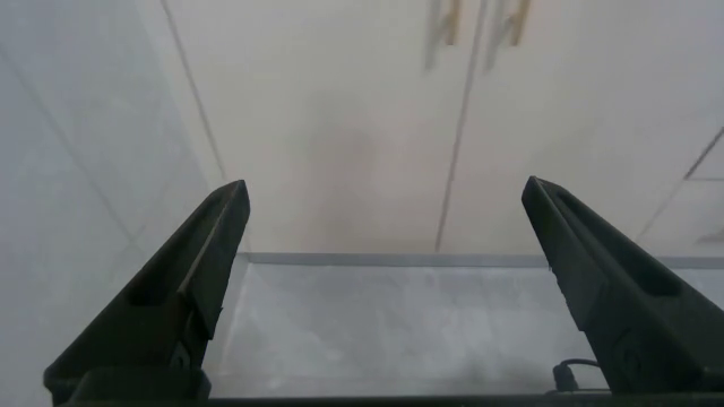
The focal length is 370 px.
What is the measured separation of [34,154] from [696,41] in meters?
0.792

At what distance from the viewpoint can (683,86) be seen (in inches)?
21.35

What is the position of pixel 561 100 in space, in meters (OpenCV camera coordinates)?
(0.303, -0.165, 0.557)

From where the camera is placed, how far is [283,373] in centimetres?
72.5

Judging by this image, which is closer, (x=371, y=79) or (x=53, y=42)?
(x=53, y=42)

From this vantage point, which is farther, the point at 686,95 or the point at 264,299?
the point at 264,299

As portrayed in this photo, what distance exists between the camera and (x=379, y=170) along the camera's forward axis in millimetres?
646

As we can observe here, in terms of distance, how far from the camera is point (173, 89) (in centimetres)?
54.5

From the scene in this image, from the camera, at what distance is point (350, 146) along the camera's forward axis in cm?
61.3

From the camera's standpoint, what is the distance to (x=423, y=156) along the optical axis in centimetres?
62.8

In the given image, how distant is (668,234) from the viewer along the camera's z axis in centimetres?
77.2

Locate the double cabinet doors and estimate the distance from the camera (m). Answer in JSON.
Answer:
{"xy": [338, 124], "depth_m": 0.585}

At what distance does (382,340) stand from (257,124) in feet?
1.639

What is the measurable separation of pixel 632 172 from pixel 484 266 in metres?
0.368

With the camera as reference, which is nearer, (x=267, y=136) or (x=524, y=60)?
(x=524, y=60)

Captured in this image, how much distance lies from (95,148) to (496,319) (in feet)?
2.556

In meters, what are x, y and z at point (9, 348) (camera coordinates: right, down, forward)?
(-0.296, 0.118, 0.302)

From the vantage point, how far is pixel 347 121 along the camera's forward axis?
22.91 inches
